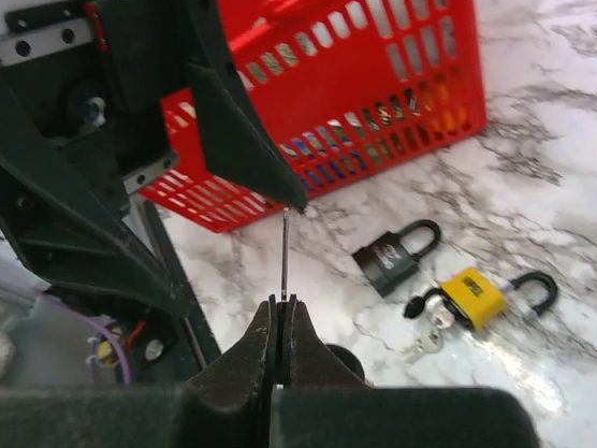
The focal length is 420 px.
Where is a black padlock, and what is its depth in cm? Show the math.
Pixel: (384, 262)
Endpoints: (388, 232), (417, 271)
Size in pixels = sqrt((417 - 388)^2 + (271 - 232)^2) = 49 px
Actual size ≈ 5.0 cm
Depth = focal length * actual size / size in pixels = 420 * 5.0 / 49 = 42.9 cm
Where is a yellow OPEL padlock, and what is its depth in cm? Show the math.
Pixel: (470, 298)
Endpoints: (479, 329), (482, 275)
Size in pixels = sqrt((482 - 479)^2 + (329 - 275)^2) = 54 px
Actual size ≈ 4.5 cm
Depth = focal length * actual size / size in pixels = 420 * 4.5 / 54 = 35.0 cm
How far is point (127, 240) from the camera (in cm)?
16.7
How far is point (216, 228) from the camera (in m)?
0.59
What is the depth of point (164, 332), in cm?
56.6
